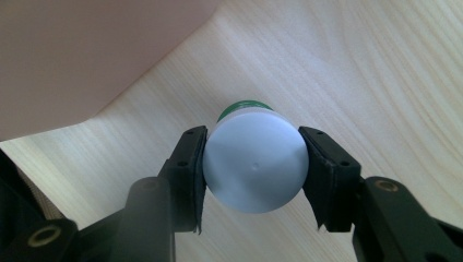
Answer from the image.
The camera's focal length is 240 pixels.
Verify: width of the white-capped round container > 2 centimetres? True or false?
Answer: True
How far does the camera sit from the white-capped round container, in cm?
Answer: 7.8
